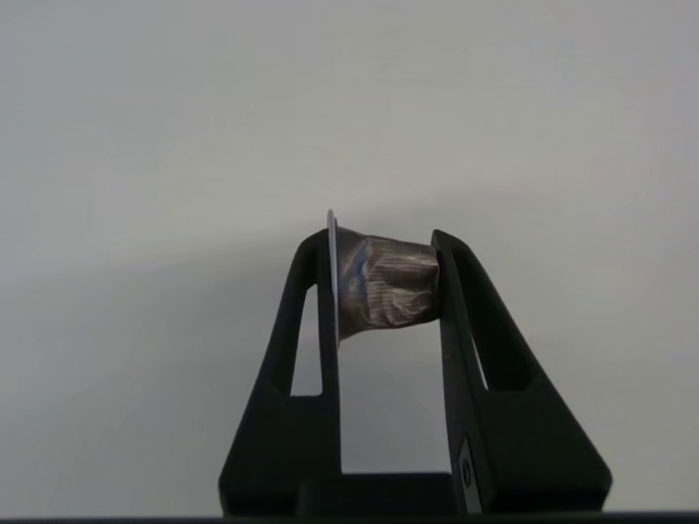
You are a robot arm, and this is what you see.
From the look of it, the coffee capsule at (386, 285) is 11.0 cm from the camera.
The surface at (505, 491) sits 6.2 cm from the camera.
A string stretched from the surface at (1, 491) to the coffee capsule at (386, 285) would measure 18.2 cm.
The camera depth at the surface at (38, 271) is 18.0 cm.
Measured point to point, the surface at (358, 185) and the surface at (38, 271) are 12.7 cm apart.
The distance between the lens and the surface at (1, 491) is 18.1 cm.
In camera coordinates, the surface at (653, 386) has a depth of 17.8 cm.
